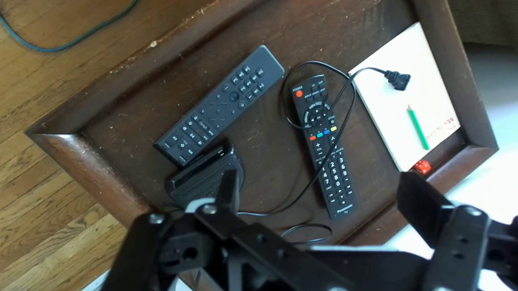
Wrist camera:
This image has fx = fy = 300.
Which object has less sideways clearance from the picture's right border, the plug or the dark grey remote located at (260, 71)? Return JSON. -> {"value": "the plug"}
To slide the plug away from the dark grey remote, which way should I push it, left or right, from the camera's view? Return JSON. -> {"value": "right"}
